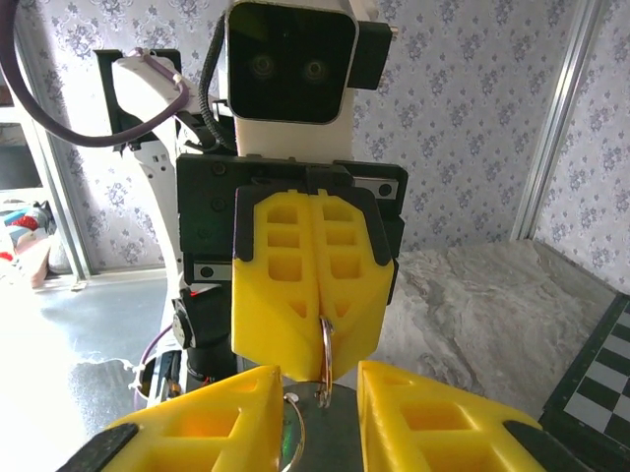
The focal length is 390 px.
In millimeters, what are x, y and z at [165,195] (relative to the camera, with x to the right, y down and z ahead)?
(-183, -50, 468)

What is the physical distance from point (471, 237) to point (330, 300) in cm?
94.0

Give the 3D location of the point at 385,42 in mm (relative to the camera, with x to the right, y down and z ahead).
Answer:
(24, -67, 132)

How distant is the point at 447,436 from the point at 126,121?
47.4cm

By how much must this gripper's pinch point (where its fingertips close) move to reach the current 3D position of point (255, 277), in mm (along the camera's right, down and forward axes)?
(-19, -23, 18)

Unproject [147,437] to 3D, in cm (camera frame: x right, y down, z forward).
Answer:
(-2.7, 3.2, 6.1)

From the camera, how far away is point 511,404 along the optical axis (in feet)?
1.675

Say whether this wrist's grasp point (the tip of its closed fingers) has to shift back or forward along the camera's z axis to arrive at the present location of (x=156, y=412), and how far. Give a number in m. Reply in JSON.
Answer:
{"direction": "back", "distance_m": 0.024}

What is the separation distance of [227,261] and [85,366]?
515 mm

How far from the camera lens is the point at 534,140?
876 millimetres

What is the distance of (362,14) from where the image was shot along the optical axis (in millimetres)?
133

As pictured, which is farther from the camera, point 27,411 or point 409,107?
point 409,107

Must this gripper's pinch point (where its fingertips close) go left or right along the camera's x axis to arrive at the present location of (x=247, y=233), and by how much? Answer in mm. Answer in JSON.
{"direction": "left", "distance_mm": 23}

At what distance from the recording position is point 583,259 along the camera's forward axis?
32.81 inches

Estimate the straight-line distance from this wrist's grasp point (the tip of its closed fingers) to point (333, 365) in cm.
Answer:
1.0

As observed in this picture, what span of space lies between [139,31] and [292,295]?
26.56 inches

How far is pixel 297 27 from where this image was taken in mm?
125

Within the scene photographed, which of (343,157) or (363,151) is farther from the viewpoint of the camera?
(363,151)

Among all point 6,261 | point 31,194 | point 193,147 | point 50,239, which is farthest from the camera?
point 31,194

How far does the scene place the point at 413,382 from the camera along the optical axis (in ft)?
0.260

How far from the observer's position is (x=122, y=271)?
0.774m

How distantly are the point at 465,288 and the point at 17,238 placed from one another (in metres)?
0.937

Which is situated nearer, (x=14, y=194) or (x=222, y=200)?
(x=222, y=200)

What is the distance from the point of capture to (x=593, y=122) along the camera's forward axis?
78.4 cm

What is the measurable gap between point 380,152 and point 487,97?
10.02 inches

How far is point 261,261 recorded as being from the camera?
0.116 m

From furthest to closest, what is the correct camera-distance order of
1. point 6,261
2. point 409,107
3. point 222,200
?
point 409,107 → point 6,261 → point 222,200
